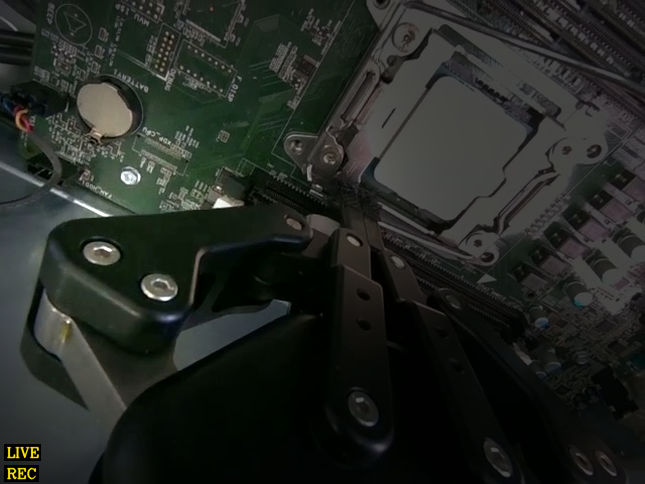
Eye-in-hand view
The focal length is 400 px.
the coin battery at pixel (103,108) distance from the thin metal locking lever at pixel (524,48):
14.5 centimeters
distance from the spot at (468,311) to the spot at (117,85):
13.9 centimeters
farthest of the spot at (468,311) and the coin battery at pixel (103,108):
The coin battery at pixel (103,108)
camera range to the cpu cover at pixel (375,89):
13.3 centimeters
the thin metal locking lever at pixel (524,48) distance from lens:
12.7 centimeters
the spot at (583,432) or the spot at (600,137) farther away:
The spot at (600,137)
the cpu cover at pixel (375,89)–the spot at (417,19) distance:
2.4 centimeters
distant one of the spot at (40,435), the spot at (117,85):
The spot at (40,435)
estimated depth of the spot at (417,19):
12.3 centimeters
